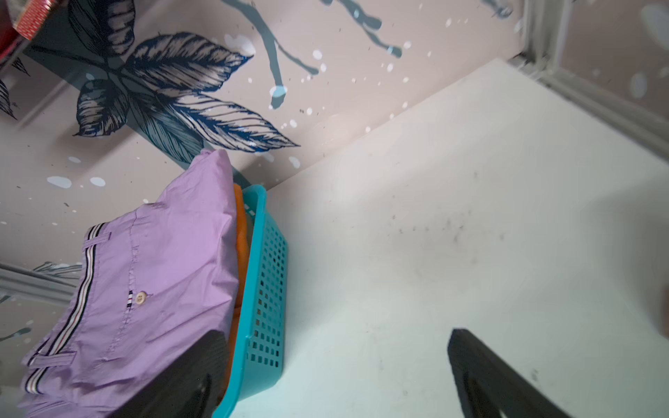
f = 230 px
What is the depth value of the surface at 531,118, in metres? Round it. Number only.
0.32
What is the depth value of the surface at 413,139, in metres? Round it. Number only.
0.41
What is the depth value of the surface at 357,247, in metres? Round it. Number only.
0.34
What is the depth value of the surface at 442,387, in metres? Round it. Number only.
0.21
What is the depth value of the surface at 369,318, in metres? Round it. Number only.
0.28
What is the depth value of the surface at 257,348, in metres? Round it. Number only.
0.25
